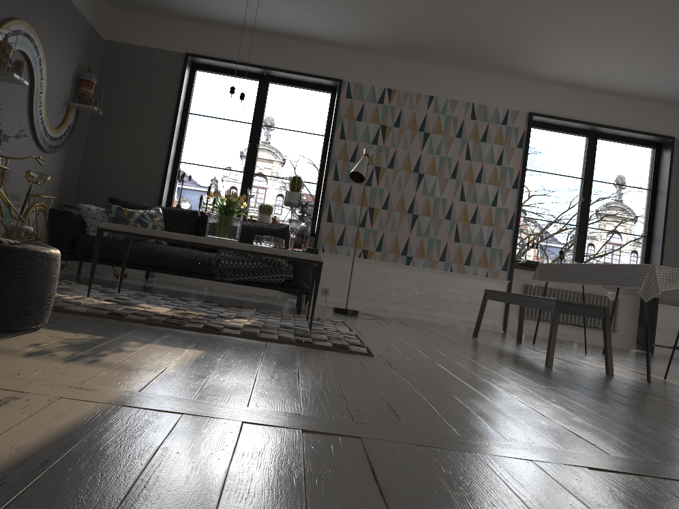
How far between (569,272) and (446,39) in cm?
276

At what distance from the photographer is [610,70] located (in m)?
6.42

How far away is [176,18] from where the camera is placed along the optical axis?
22.1 feet

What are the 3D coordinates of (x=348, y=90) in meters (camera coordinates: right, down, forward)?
(0.11, -1.92, 6.95)

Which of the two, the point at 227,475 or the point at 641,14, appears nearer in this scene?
the point at 227,475

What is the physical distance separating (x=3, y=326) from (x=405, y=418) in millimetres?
1543

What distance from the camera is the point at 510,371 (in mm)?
3571

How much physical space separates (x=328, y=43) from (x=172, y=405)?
19.4 ft

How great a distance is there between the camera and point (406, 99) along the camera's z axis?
7.01m

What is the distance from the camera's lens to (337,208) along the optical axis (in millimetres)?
6929

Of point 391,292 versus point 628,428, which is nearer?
point 628,428

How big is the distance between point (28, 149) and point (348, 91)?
3.43 meters

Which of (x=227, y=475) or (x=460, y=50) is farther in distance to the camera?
(x=460, y=50)

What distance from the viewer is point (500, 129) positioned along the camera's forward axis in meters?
7.09

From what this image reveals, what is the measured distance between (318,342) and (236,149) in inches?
1397

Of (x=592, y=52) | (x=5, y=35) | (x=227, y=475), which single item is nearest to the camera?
(x=227, y=475)

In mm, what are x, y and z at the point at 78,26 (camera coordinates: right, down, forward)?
(-2661, -2326, 6002)

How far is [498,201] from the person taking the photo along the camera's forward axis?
23.2ft

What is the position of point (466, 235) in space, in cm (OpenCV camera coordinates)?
(148, -22, 704)

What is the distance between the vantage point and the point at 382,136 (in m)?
6.98

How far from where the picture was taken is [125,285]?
5.47 meters

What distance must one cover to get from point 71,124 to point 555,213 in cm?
3701

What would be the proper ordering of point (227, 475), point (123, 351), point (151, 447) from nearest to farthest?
point (227, 475), point (151, 447), point (123, 351)
